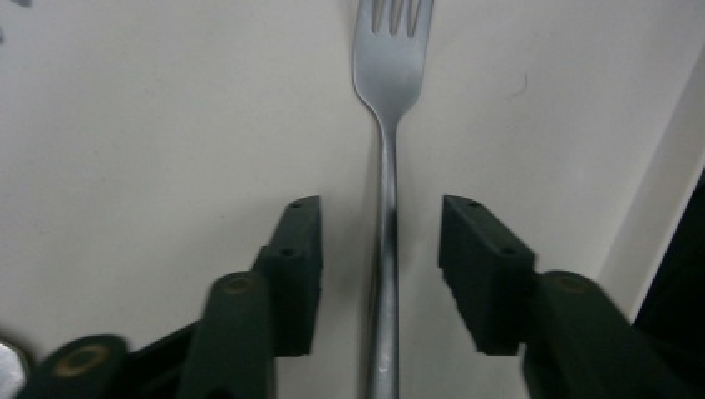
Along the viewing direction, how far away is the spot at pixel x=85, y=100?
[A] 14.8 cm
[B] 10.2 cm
B

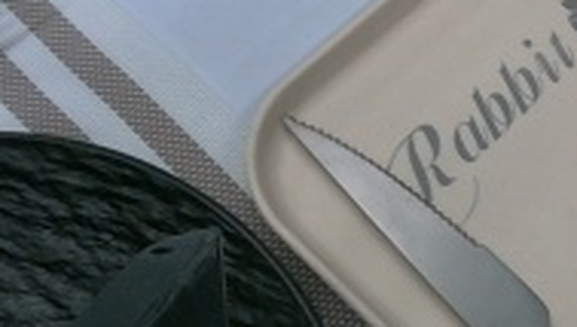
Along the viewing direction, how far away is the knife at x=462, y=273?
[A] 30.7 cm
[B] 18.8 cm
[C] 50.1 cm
B

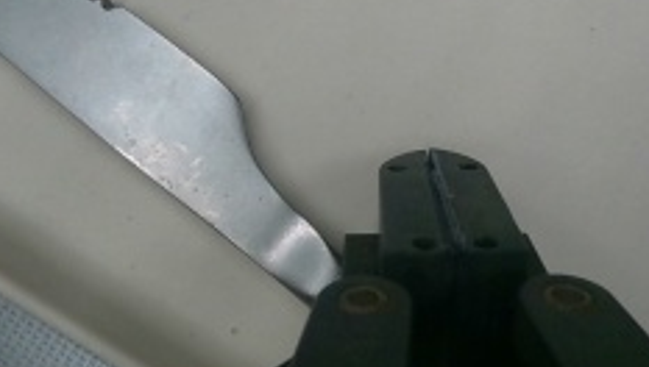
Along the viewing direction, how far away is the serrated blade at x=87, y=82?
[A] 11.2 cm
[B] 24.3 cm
A

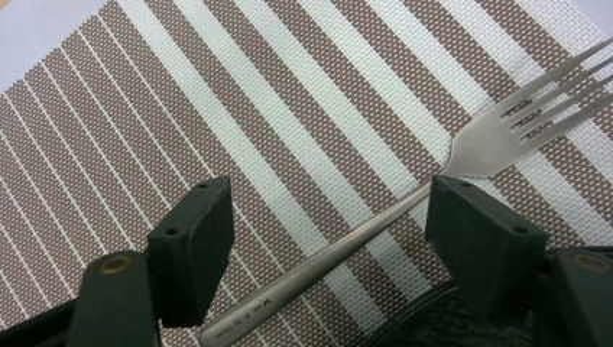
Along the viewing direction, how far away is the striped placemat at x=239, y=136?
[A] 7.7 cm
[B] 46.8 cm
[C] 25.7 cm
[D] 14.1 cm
D

